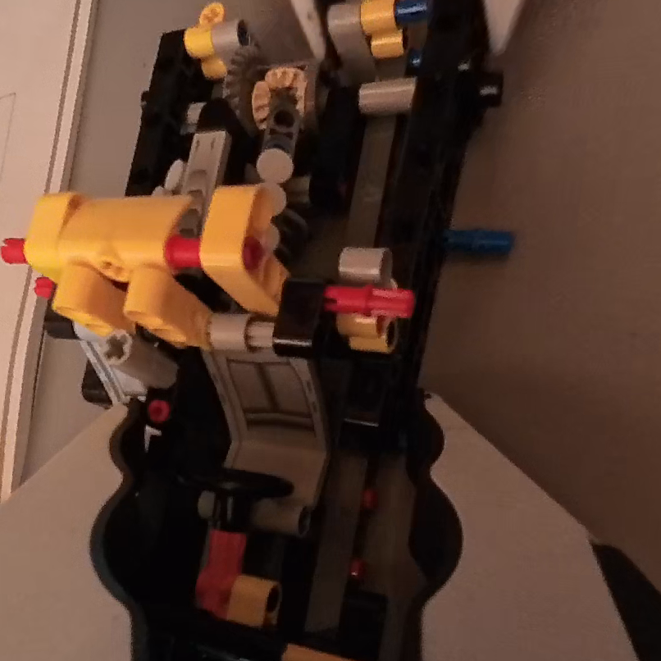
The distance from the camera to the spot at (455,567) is 8.8 centimetres.
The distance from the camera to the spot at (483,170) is 17.3 centimetres.
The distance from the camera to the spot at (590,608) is 7.9 centimetres.
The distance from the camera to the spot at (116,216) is 12.3 centimetres.
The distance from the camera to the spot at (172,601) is 12.0 centimetres.
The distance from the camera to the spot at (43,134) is 23.9 centimetres.
